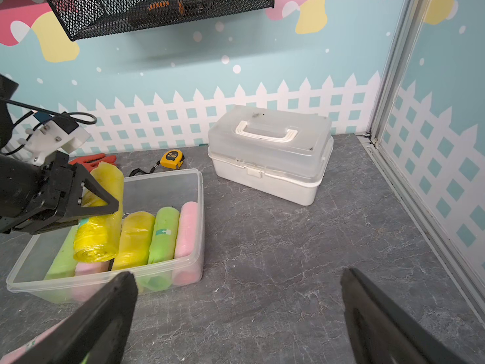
The box near (156, 195) lies ahead of the gripper tips, along the gripper axis, by 35.1 cm.
Measured against the claw, the yellow roll near (97, 236) lies left.
Measured left/right from the fingertips, the box near (156, 195) sits 18.3 cm to the left.
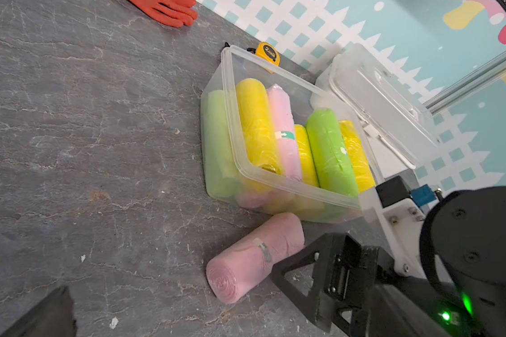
The pink trash-bag roll near (236, 271) lies ahead of the gripper tips, along the gripper axis, by 14.8 cm.
Measured against the claw, the storage box near (239, 183) lies right.
Measured left/right from the fingertips, the pink trash-bag roll near (236, 271) sits 1.8 cm to the right.
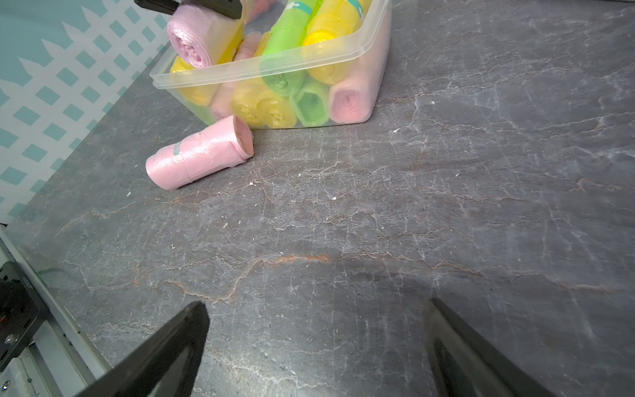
The storage box near (354, 54) lies ahead of the gripper tips, along the gripper axis, by 14.4 cm.
Measured against the claw, the paler pink roll near (219, 106) lies left.
Measured left/right from the fingertips, the storage box near (354, 54) sits 3.2 cm to the right.
